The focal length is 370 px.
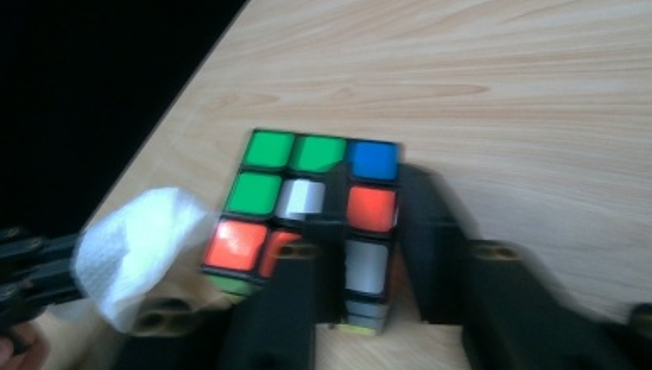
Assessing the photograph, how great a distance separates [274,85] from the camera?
32.6 cm

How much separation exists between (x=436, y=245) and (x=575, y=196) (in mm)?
85

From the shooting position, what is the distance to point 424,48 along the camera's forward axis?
0.733 ft

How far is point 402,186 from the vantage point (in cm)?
9.7

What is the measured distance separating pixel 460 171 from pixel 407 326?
0.07 m

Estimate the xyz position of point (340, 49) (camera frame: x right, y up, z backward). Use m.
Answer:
(0.012, 0.107, -0.287)

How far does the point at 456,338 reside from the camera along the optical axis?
12.8 centimetres

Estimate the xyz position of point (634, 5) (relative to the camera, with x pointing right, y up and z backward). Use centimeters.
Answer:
(13.2, 7.7, -15.1)

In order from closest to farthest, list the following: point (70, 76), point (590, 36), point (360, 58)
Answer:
point (590, 36), point (360, 58), point (70, 76)

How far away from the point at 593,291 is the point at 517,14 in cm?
14.9

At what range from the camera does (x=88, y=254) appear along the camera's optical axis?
0.18 m

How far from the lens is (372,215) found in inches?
3.73

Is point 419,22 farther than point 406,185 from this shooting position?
Yes

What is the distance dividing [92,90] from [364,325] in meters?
0.55

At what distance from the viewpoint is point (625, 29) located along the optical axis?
14.8 centimetres

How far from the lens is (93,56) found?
1.656 ft

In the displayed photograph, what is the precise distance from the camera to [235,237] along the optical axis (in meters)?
0.10

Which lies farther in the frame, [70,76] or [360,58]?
[70,76]

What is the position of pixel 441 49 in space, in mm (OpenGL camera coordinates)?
(69, 80, -213)

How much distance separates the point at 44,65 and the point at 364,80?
1.511 feet

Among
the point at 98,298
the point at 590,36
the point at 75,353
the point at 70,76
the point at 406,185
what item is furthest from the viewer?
the point at 70,76

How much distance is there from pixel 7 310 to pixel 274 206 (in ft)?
0.52

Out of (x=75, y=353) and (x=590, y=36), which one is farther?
(x=75, y=353)
